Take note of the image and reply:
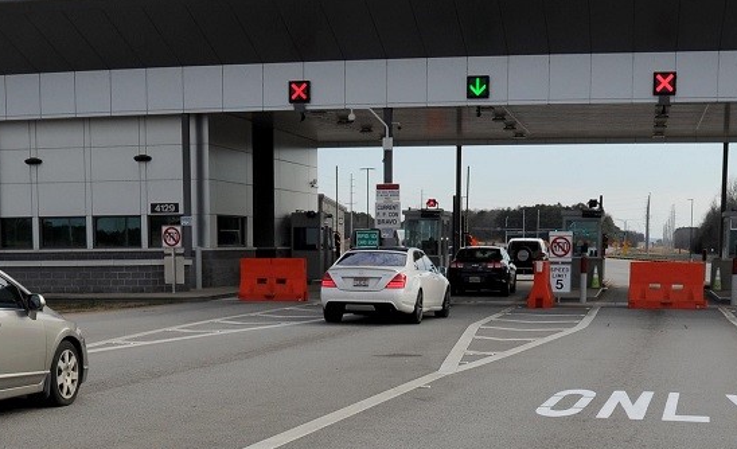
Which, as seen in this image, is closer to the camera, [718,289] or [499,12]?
[499,12]

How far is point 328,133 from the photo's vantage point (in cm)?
3890

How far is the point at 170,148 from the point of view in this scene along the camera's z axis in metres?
30.5

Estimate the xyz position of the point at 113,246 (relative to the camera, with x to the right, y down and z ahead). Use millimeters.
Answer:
(-8214, 712, 30955)

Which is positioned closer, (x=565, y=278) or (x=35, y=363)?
(x=35, y=363)

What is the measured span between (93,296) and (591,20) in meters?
16.6

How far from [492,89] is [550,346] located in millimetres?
14081

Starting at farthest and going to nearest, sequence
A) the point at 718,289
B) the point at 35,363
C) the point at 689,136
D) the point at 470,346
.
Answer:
the point at 689,136 > the point at 718,289 > the point at 470,346 > the point at 35,363

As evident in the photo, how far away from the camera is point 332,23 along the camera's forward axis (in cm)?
2750

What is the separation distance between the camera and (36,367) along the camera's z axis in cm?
880

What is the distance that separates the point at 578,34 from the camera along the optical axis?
27.2m

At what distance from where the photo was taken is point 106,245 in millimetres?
31035

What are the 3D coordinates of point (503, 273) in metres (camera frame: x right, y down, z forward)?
(4.06, 1.49, 29.66)

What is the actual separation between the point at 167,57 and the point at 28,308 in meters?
21.7

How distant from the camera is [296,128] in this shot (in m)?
37.5

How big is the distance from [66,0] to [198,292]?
9.25 metres

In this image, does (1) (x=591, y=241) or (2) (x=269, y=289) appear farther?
(1) (x=591, y=241)

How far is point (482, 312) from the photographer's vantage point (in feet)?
75.5

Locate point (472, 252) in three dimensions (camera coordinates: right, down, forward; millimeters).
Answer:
(3205, 859, 30365)

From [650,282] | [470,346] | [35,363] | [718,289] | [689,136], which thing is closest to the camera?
[35,363]

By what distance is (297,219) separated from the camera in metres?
37.0

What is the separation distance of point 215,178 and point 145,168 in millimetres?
2268

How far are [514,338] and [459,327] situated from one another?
2.03 meters
